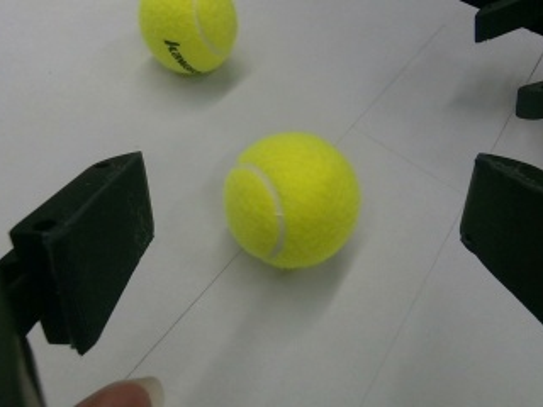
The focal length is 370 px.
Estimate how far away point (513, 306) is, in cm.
20.7
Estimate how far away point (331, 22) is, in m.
0.337
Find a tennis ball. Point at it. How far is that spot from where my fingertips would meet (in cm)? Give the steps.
Where the fingertips would meet: at (299, 187), depth ~ 10.8 cm
Tennis ball: at (292, 197), depth ~ 15.4 cm
Ahead = object depth - fingertip depth = 15.4 - 10.8 = 4.6 cm
Right of the fingertips ~ -0.1 cm
Down from the fingertips ~ 0.2 cm
Distance = sqrt(ahead**2 + right**2 + down**2) = sqrt(4.6**2 + (-0.1)**2 + 0.2**2) = 4.6 cm
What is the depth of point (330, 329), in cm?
18.6
